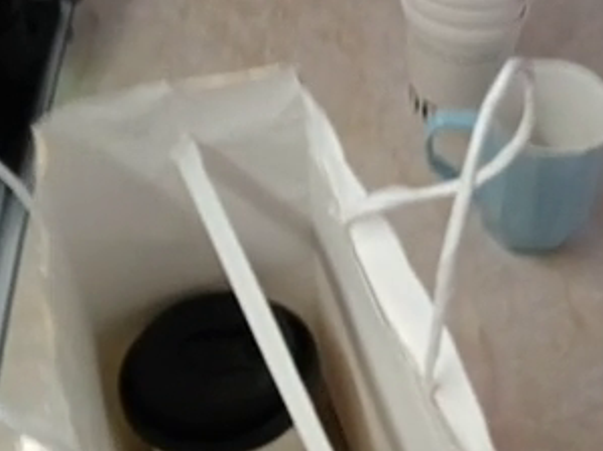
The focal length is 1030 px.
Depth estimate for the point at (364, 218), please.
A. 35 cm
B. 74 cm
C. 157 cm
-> A. 35 cm
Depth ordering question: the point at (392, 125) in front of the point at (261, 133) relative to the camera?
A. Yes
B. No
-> B. No
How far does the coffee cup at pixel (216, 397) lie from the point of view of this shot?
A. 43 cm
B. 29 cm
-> A. 43 cm
